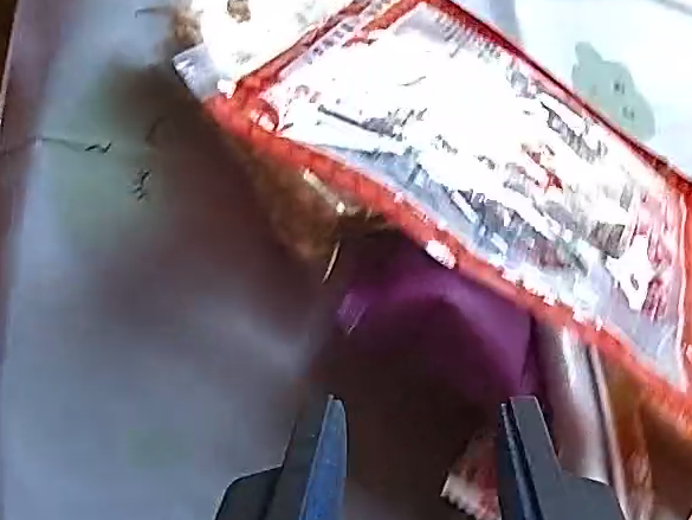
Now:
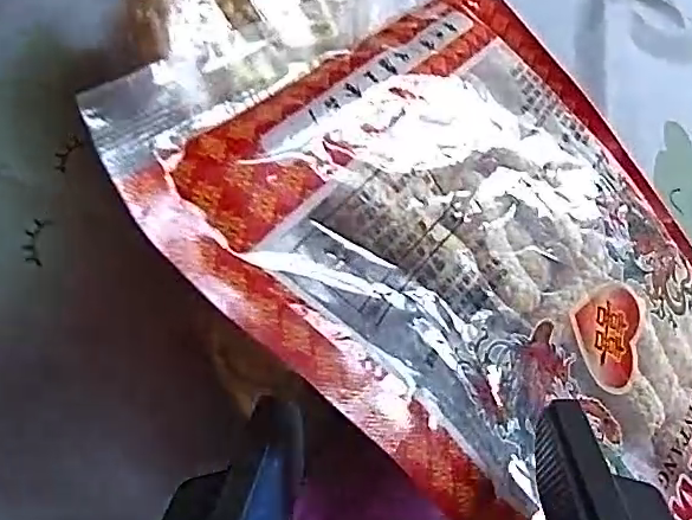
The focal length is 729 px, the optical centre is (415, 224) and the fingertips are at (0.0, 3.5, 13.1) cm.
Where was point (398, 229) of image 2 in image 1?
[373, 115]
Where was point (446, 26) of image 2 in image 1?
[383, 1]
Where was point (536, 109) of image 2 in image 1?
[456, 40]
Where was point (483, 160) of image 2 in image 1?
[421, 73]
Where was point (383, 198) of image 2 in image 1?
[357, 99]
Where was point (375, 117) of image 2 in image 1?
[345, 57]
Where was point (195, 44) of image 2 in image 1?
[223, 40]
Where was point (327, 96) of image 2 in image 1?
[313, 47]
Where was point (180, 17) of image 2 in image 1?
[208, 27]
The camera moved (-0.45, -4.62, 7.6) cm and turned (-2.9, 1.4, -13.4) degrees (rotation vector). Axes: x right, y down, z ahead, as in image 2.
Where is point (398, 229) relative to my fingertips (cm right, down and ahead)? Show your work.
In image 1: (373, 115)
Lens distortion: small
Without the rotation = (373, 115) rotated by (2.9, -1.4, 13.4) degrees = (386, 68)
Parallax in y = 68 − 229 = -161 px
Pixels from centre = 68 − 224 = -156 px
Depth = (focal length × move down − pixels from centre × move ahead) / parallax = (729 × (-4.62) − (-156) × 7.6) / (-161) = (-3367.98 − (-1185.6)) / (-161) = -2182.38 / (-161) = 13.6 cm
Right of the camera = (x − centre x) × depth / focal length = (398 − 415) × 13.6 / 729 = -0.3 cm
Down from the camera = (y − centre y) × depth / focal length = (229 − 224) × 13.6 / 729 = 0.1 cm
From the fingertips = (right, down, depth) − fingertips = (-0.3, 0.1, 13.6) − (0.0, 3.5, 13.1) = (-0.3, -3.4, 0.5) cm
Would closing now pinch that exact spot? no
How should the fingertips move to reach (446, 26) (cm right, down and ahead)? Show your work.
In image 1: (383, 1)
Lens distortion: too large to triangulate
Depth by eye ≈ 18.4 cm
Right of the camera = (x − centre x) × depth / focal length = (446 − 415) × 18.4 / 729 = 0.8 cm
Down from the camera = (y − centre y) × depth / focal length = (26 − 224) × 18.4 / 729 = -5.0 cm
From the fingertips = (right, down, depth) − fingertips = (0.8, -5.0, 18.4) − (0.0, 3.5, 13.1) = (0.8, -8.5, 5.3) cm
Would closing now pinch that exact spot? no
